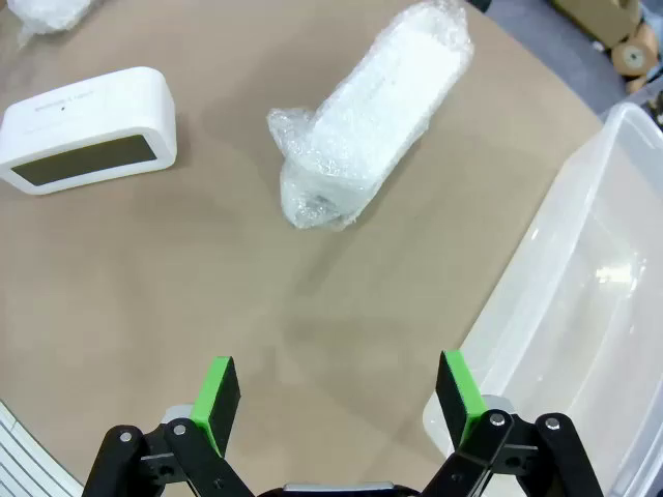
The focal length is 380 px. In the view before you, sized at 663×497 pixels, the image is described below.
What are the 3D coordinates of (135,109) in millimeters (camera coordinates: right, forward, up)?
(-119, 195, 89)

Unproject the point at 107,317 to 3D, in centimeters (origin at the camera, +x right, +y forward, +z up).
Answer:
(-16.5, 24.1, -4.5)

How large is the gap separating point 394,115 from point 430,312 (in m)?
0.15

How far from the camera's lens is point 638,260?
31.6 centimetres

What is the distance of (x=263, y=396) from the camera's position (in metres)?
0.25

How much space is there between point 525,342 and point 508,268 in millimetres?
122

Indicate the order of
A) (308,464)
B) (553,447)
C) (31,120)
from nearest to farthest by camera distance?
(553,447), (31,120), (308,464)

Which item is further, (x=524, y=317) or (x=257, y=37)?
(x=257, y=37)

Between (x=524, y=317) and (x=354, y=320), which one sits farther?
(x=354, y=320)

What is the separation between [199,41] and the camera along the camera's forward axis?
11.09 inches

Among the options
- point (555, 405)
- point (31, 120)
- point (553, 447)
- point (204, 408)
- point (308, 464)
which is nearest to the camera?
point (553, 447)

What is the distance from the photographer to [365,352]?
266 mm

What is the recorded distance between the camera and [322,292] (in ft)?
0.88

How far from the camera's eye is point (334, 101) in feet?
0.68

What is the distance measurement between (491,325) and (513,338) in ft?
0.21

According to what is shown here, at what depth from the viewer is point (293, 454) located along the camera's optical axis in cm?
24.8

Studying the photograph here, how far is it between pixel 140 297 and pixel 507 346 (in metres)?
0.24

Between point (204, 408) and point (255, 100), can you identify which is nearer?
point (204, 408)

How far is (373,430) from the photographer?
0.26 m

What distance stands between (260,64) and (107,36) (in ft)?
0.53

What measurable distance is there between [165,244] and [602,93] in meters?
2.23

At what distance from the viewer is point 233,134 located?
0.901 feet

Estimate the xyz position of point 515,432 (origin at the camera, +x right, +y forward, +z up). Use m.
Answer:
(0.051, 0.090, -0.049)
